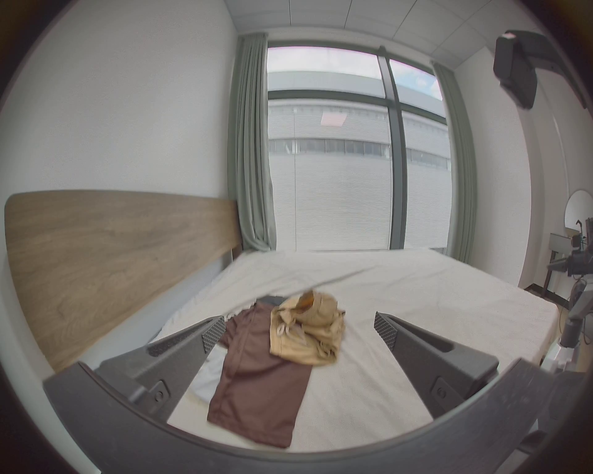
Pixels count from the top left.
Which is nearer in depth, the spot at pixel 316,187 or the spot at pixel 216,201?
the spot at pixel 216,201
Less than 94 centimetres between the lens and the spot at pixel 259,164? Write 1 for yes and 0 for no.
0
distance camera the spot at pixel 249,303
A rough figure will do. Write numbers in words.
sixty-four centimetres
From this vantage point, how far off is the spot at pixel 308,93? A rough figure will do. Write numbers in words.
one hundred thirty-one centimetres
